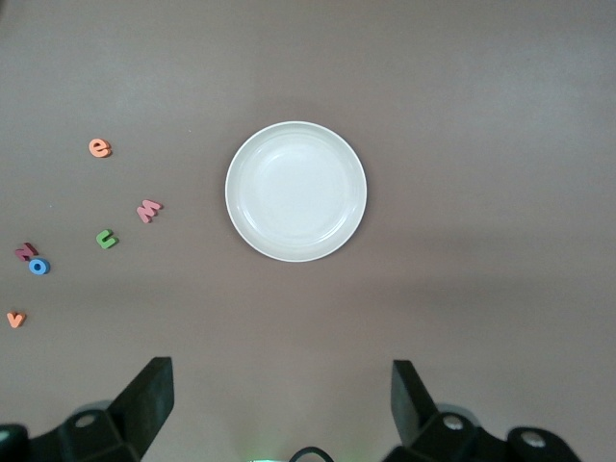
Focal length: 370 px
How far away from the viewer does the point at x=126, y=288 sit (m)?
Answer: approx. 0.582 m
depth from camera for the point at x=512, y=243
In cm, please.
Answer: approx. 56.6 cm
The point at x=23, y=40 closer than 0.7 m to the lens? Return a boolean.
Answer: true
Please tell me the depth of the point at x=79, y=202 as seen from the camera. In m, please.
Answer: approx. 0.549 m
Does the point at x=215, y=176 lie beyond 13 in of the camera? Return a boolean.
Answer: true
